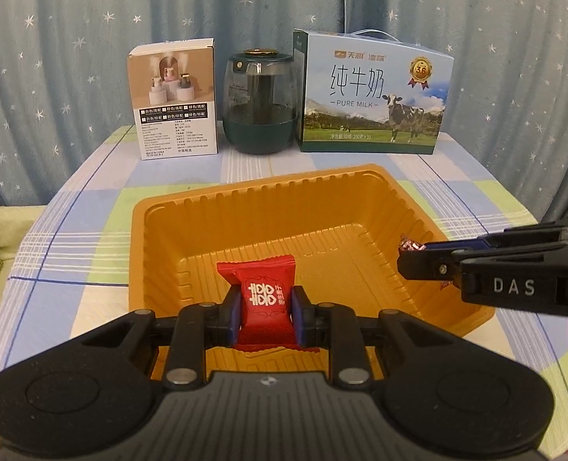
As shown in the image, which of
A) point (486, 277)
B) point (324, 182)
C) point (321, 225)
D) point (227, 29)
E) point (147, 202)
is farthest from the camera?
point (227, 29)

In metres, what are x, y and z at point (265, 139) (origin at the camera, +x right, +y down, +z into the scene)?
(-0.028, -0.143, 0.450)

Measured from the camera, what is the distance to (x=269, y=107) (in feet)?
1.383

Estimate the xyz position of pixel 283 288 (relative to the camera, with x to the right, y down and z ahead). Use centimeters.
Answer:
(0.0, 2.8, 14.1)

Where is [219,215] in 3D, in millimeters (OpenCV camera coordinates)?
(-64, -15, 284)

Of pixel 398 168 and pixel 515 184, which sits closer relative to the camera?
pixel 398 168

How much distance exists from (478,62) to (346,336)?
2.794 feet

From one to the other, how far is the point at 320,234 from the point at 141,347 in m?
0.272

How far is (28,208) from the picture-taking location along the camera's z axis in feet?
1.975

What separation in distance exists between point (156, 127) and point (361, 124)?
1.109 feet

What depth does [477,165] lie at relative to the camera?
51.0 cm

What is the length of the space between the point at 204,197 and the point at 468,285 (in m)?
0.232

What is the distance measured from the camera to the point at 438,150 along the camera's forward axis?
0.543 m

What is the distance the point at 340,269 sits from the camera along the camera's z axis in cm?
29.8

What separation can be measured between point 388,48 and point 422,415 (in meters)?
0.487

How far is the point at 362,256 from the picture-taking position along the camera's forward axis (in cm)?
31.2

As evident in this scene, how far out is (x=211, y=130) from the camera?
1.453 feet

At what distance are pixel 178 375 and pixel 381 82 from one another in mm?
489

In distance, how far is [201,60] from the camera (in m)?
0.365

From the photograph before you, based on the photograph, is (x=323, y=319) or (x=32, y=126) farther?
(x=32, y=126)

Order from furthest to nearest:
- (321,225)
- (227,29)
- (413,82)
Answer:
1. (227,29)
2. (413,82)
3. (321,225)

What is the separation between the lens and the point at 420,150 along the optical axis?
0.512 m

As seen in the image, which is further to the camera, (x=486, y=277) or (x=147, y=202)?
(x=147, y=202)
